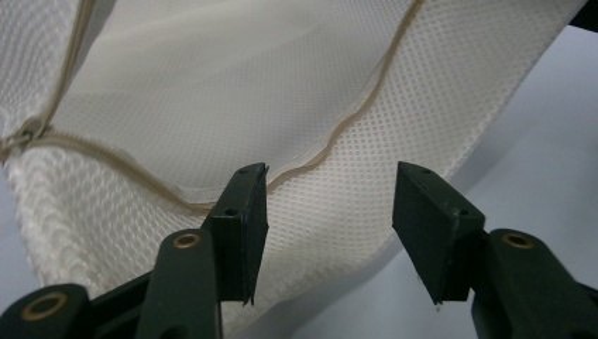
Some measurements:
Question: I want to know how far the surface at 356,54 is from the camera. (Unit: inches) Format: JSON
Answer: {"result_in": 10.1}

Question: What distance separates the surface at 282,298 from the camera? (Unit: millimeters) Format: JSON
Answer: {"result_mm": 129}

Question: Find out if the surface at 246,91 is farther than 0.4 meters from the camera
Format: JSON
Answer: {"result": false}

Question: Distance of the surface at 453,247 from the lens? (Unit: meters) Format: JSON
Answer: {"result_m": 0.071}

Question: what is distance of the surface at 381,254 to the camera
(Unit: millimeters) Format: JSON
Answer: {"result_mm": 144}

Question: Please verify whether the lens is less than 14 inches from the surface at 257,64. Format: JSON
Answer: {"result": true}

